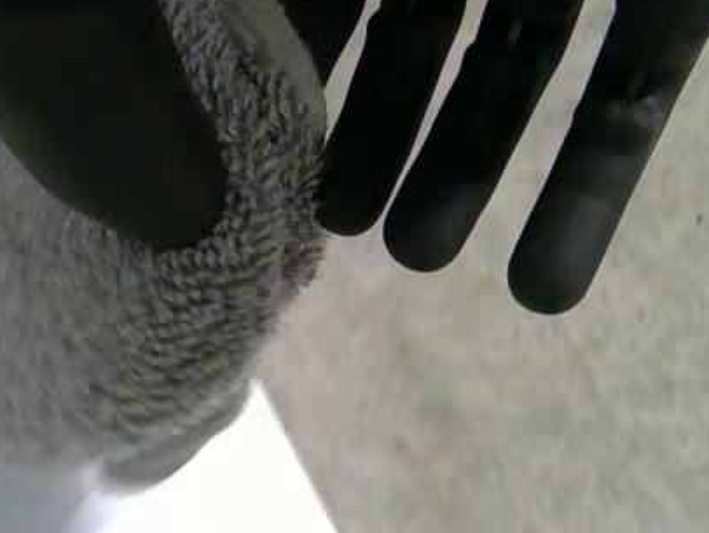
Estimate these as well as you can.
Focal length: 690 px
What depth does the camera see the point at 598,486 at? No need to be exact.
0.63 meters
what is distance of the point at 578,472 to the camera
No need to be exact.
0.63 meters
Find the distance between the point at 261,411 and the camera. No need to be exact.
0.70 meters
Estimate, in the real 3D scene, the distance from the point at 261,411 to the point at 336,528. No need to be exact.
0.15 meters
Depth estimate for the point at 252,430, please. No need to be exact.
0.66 meters
What's the range from the camera to the point at 694,219? No need to be exact.
0.59 meters
Is the point at 336,528 out past 0.29 meters from the camera? (yes/no)
yes
Camera-to-point at 624,394 range? No need to be exact.
0.62 meters
